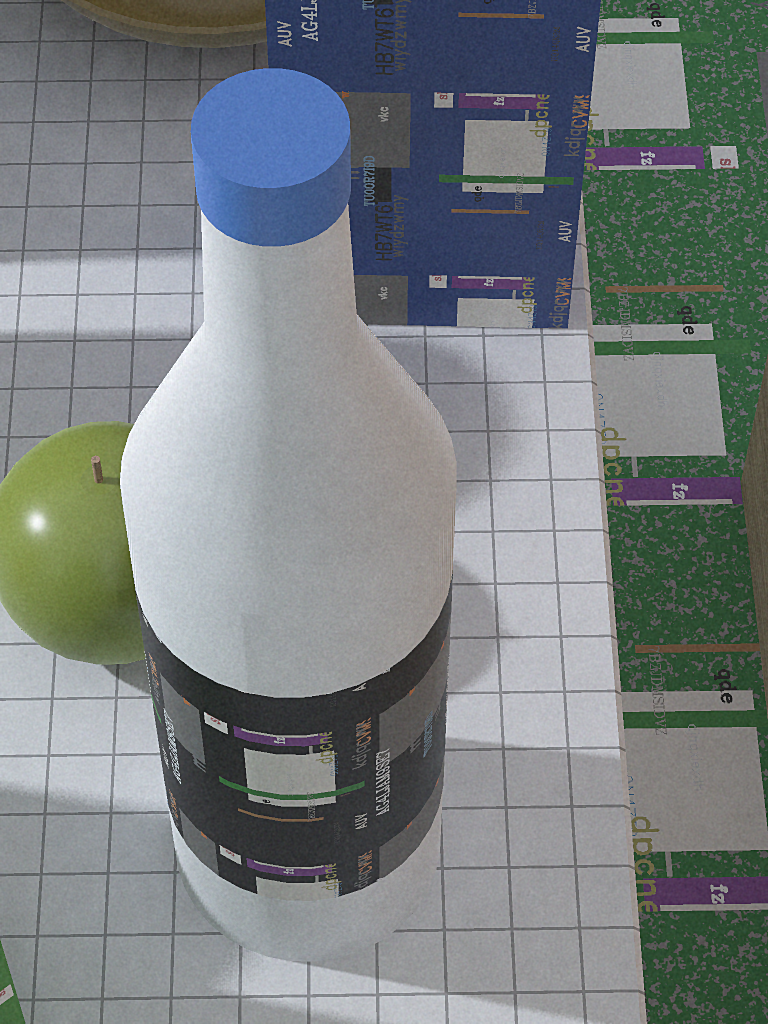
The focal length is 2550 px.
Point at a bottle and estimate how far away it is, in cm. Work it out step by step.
Pixel: (292, 554)
Opposite edges: (128, 538), (455, 490)
Size in the image = √((455 - 128)² + (538 - 490)²) = 331 px
Real size ≈ 7.4 cm
Depth = focal length · real size / size in the image = 2550 · 7.4 / 331 = 57.0 cm
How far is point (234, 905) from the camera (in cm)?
69.1
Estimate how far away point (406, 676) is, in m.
0.60
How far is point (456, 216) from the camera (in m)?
0.79
